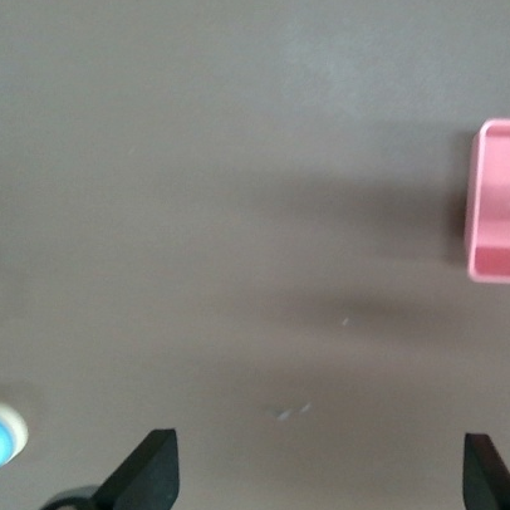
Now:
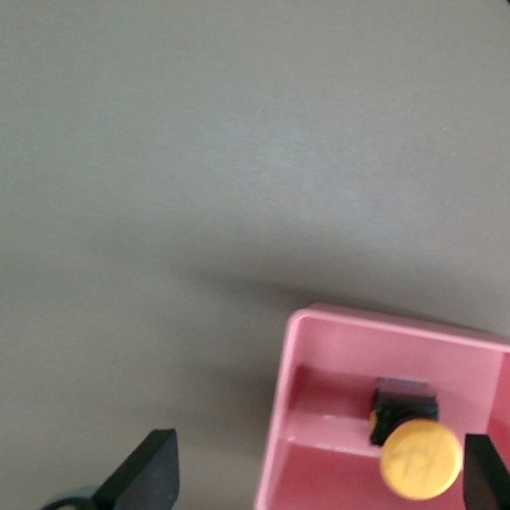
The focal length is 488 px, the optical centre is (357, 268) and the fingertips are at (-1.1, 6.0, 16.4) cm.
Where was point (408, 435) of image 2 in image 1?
out of view
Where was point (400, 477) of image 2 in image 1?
out of view
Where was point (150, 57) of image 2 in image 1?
out of view
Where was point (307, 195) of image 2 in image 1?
[462, 43]
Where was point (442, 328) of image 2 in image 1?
out of view
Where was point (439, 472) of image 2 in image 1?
out of view
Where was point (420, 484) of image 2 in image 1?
out of view
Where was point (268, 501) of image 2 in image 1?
[478, 267]
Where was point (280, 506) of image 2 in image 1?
[486, 272]
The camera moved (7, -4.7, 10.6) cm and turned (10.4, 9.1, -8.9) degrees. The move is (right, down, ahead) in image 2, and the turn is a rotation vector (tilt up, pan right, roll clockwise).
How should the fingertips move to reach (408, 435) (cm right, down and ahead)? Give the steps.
In image 1: out of view, so can't triangulate
Estimated depth: about 23.3 cm
Right of the camera = (x - centre x) * depth / focal length = (408 - 357) * 23.3 / 488 = 2.4 cm
Down from the camera = (y - centre y) * depth / focal length = (435 - 268) * 23.3 / 488 = 8.0 cm
Offset = (right, down, depth) - fingertips = (2.4, 8.0, 23.3) - (-1.1, 6.0, 16.4) = (3.5, 2.0, 6.9) cm
Would the fingertips close on that exact spot? no
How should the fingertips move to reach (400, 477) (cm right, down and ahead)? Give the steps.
In image 1: out of view, so can't triangulate
Estimated depth: about 23.3 cm
Right of the camera = (x - centre x) * depth / focal length = (400 - 357) * 23.3 / 488 = 2.1 cm
Down from the camera = (y - centre y) * depth / focal length = (477 - 268) * 23.3 / 488 = 10.0 cm
Offset = (right, down, depth) - fingertips = (2.1, 10.0, 23.3) - (-1.1, 6.0, 16.4) = (3.2, 4.0, 6.9) cm
Would the fingertips close on that exact spot? no
